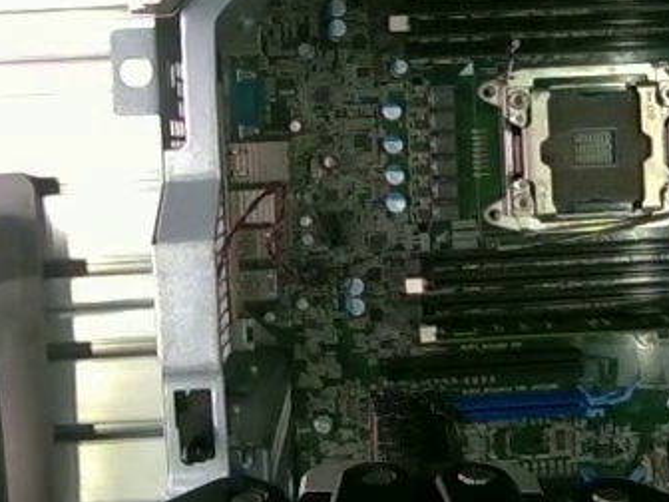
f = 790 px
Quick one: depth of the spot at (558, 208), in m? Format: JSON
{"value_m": 0.352}
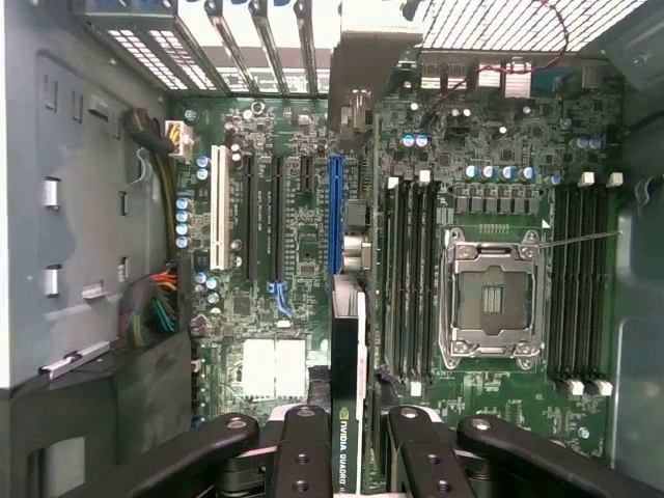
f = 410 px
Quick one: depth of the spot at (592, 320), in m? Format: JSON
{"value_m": 0.297}
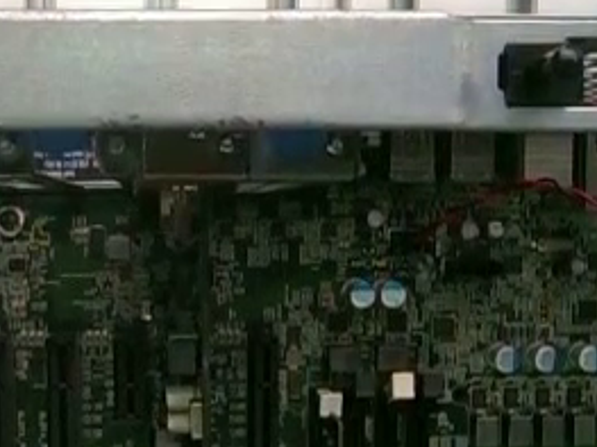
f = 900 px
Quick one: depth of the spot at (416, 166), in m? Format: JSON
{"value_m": 0.270}
